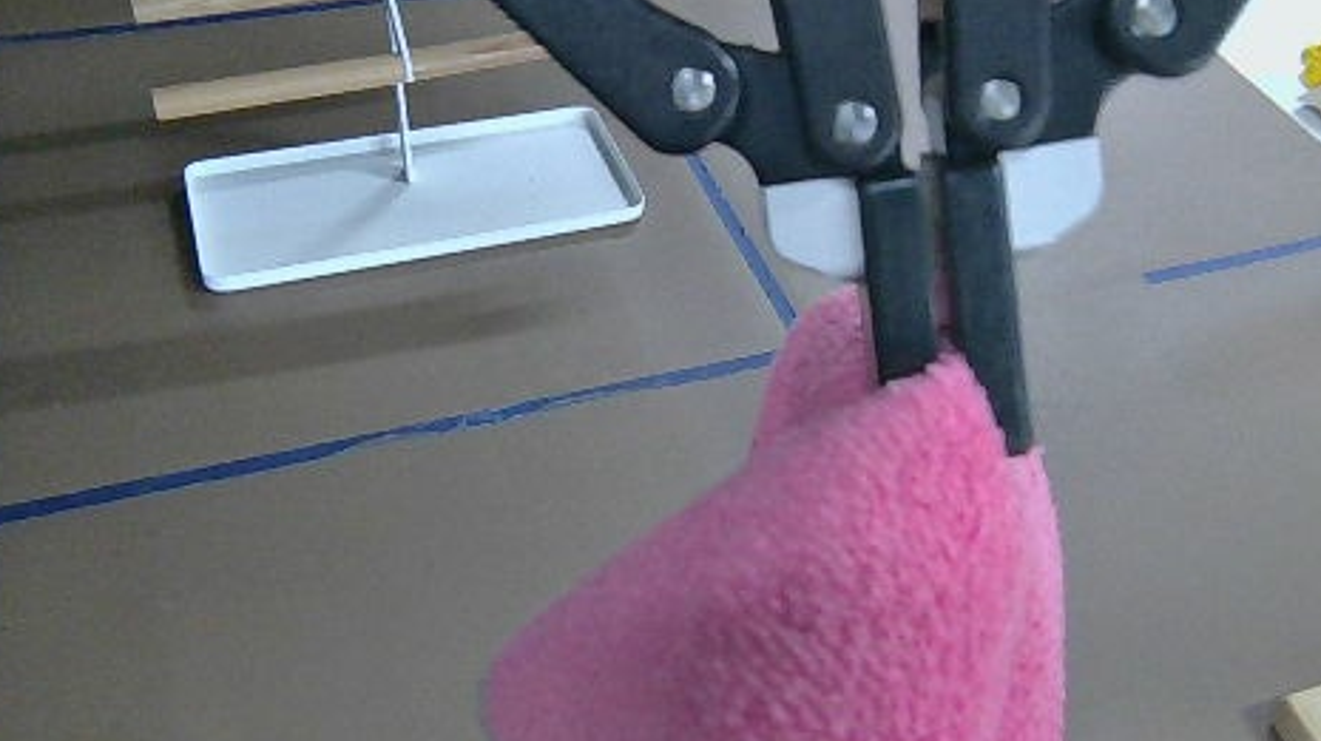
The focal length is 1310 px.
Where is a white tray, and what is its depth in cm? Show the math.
Position in the image: (316, 208)
Opposite edges: (195, 229), (627, 164)
Apparent size = √((627 - 195)² + (229 - 164)²) = 437 px
True size ≈ 24.4 cm
Depth = focal length × true size / apparent size = 1310 × 24.4 / 437 = 73.1 cm
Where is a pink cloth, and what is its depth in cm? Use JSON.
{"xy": [788, 711], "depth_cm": 14.9}
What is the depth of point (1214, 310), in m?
0.72
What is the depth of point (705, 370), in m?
0.66
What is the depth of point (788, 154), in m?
0.16
